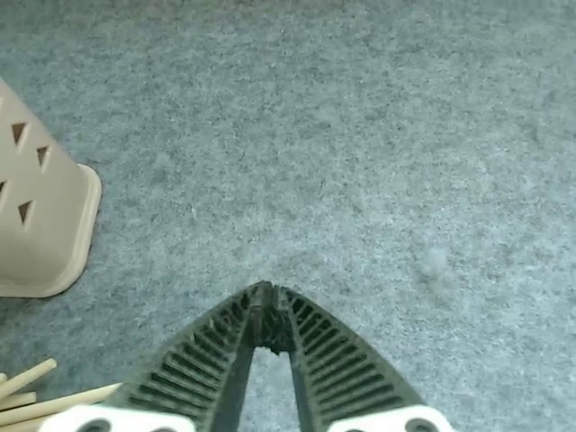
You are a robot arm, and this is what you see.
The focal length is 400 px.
The basket seen at x=36, y=216 sits seventeen centimetres from the camera.
The depth of the loose chopsticks seen at x=30, y=373 is seventeen centimetres.
Point x=206, y=236 appears at a camera distance of twenty centimetres.
Measured from the camera, the farther of point x=467, y=29 and point x=531, y=171 is point x=467, y=29.
